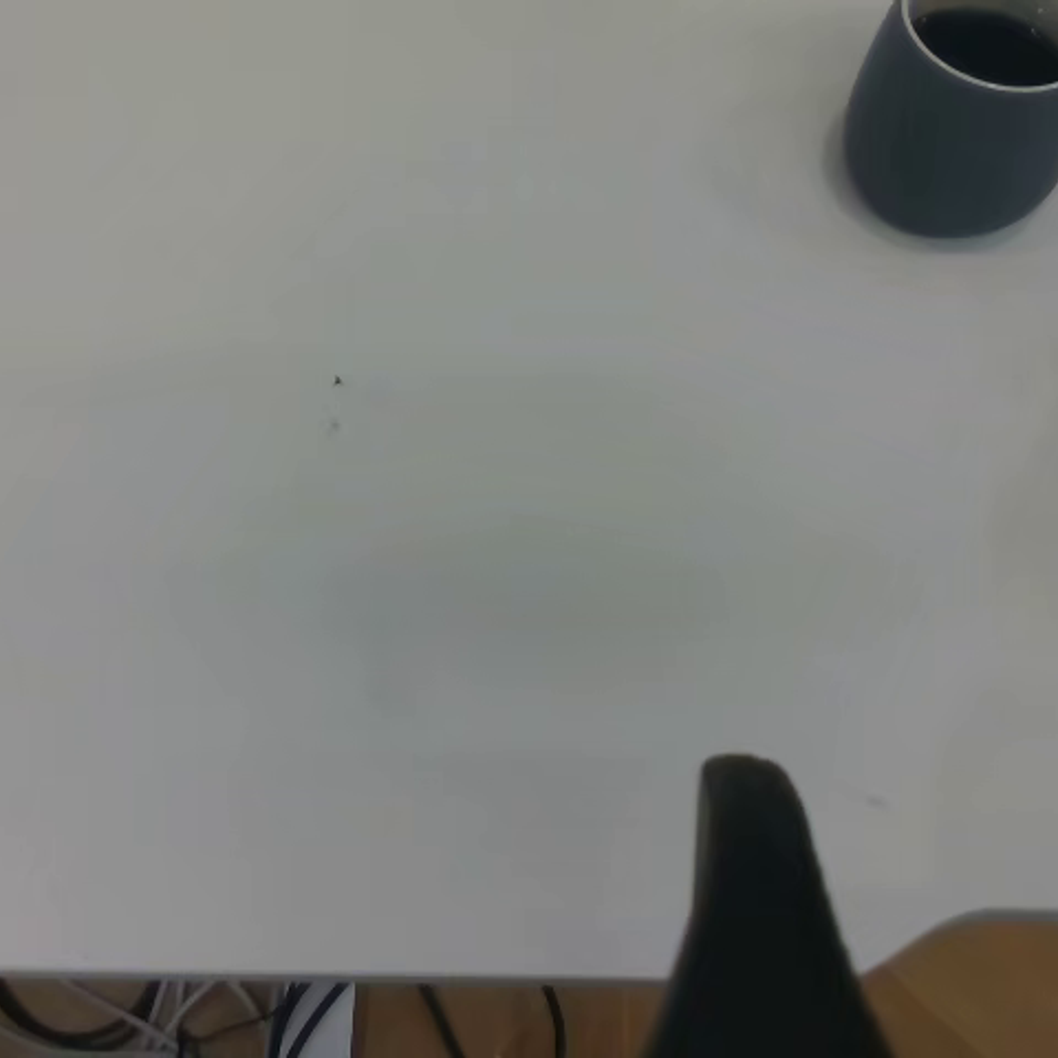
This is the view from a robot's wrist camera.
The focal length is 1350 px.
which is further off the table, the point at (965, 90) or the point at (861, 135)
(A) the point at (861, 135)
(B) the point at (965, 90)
B
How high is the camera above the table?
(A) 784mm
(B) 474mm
B
